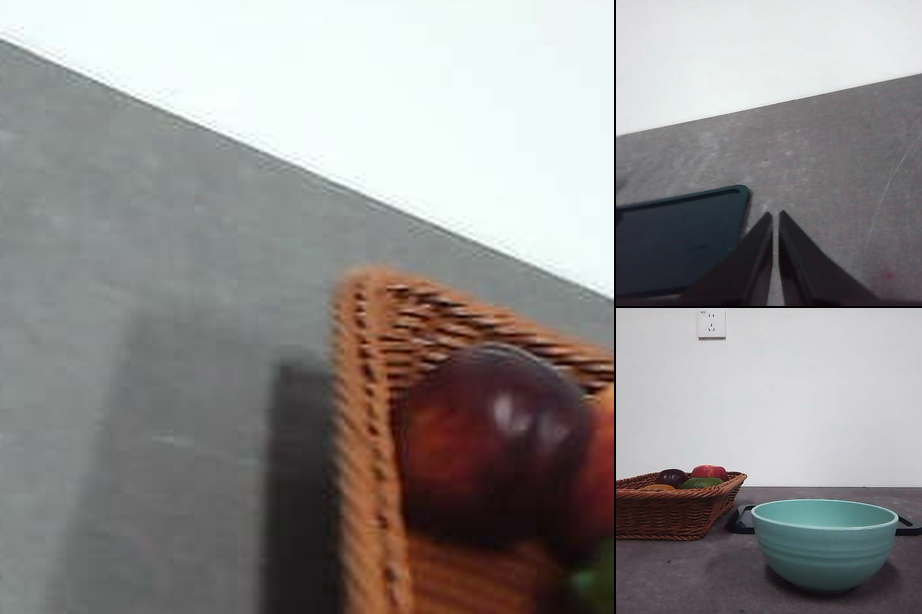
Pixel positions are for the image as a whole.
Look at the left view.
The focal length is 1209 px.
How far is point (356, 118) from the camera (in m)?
0.704
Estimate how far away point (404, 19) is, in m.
0.672
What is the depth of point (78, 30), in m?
0.693
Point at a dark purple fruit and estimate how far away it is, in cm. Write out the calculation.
Pixel: (489, 444)
Edge pixels: (493, 343), (493, 546)
Size in pixels = 546 - 343 = 203 px
Real size ≈ 6.5 cm
Distance from the camera = focal length * real size / size in pixels = 1209 * 6.5 / 203 = 38.7 cm
